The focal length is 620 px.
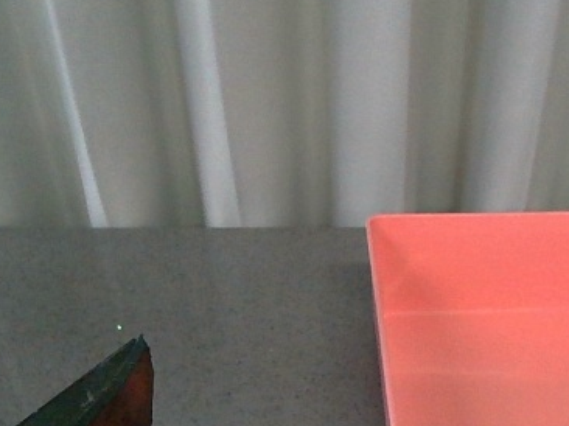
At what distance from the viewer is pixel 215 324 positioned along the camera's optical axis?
578 millimetres

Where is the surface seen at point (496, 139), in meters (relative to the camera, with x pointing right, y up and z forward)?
(0.235, 0.082, 0.667)

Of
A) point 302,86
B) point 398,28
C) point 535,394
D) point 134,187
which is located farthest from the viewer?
point 134,187

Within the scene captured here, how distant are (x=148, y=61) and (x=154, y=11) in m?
0.054

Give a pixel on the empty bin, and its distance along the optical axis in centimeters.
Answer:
[551, 383], 47.7 centimeters

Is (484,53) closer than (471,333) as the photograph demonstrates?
No

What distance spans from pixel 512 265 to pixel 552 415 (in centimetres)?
15.0

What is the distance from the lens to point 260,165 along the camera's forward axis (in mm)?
709

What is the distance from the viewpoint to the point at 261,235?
2.343ft

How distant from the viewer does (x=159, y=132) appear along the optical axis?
73.3 cm

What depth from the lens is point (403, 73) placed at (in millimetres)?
632

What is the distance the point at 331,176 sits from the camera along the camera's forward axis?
2.388 feet

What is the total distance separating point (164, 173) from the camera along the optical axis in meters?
0.758

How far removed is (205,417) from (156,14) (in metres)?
0.415

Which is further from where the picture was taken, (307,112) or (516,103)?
(307,112)

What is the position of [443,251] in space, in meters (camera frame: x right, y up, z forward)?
(0.145, -0.035, 0.550)

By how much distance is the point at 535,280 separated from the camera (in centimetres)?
55.8

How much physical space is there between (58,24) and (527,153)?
50.2cm
